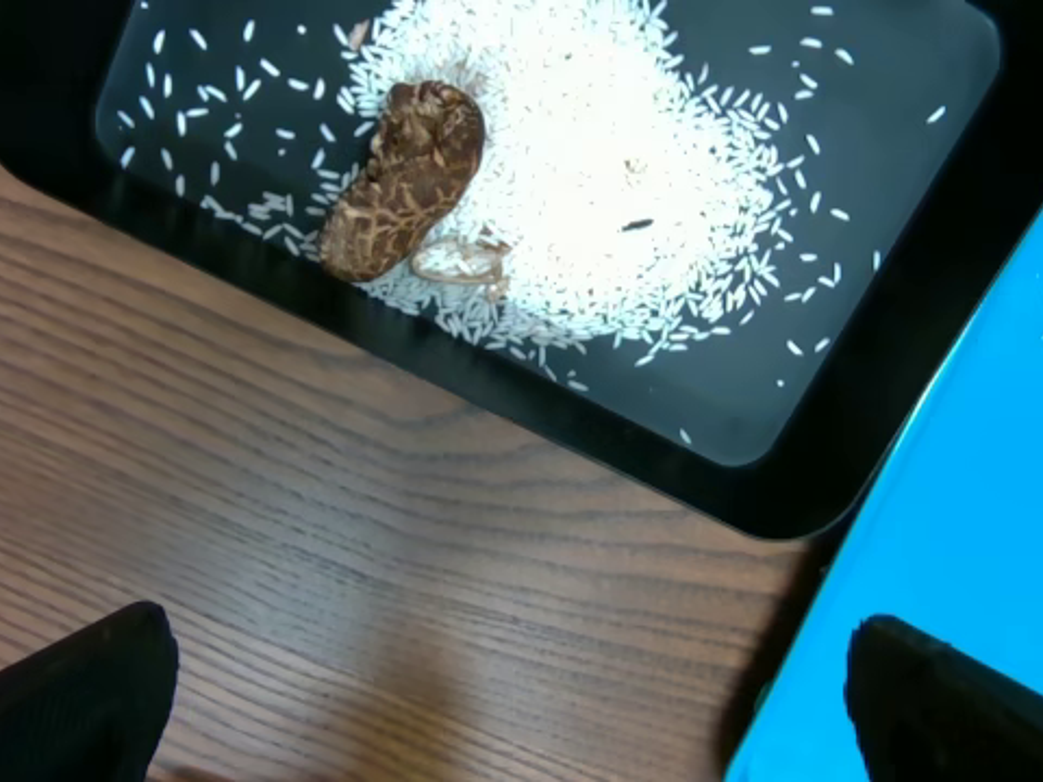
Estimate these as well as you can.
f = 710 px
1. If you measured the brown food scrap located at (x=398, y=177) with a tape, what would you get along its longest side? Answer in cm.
6.1
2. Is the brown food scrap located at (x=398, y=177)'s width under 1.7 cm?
Nope.
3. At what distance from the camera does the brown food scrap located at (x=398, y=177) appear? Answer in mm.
200
